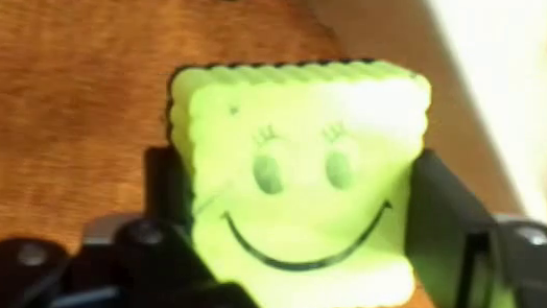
**Looking at this photo, what's the depth of the yellow box seen at x=303, y=204?**
6.0 in from the camera.

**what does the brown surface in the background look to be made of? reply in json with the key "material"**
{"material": "wood"}

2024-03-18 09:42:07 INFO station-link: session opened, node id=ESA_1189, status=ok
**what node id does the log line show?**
the node id in the log line is ESA_1189.

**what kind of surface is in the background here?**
it looks like a brown, wood-grained surface, maybe a table or floor.

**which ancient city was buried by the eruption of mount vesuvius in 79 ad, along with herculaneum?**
pompeii

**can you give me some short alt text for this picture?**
a bright yellow-green block with a smiley face sits between the dark jaws of a gripper.

**Can you estimate how far the spot at x=72, y=187 is from the yellow box seen at x=303, y=204?**
3.4 in

